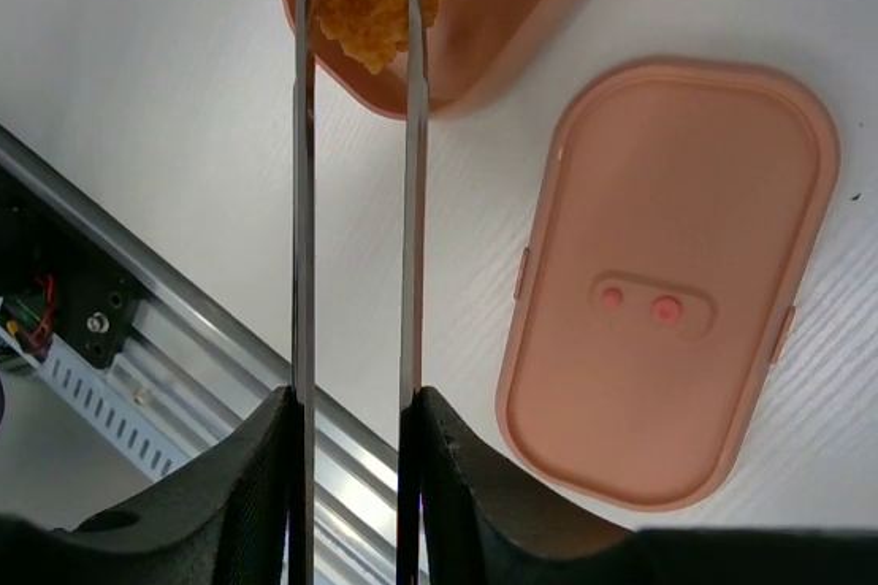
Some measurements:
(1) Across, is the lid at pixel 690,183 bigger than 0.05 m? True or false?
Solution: true
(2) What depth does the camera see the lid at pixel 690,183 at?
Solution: Its depth is about 23.6 cm.
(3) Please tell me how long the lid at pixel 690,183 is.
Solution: Probably 18.4 cm.
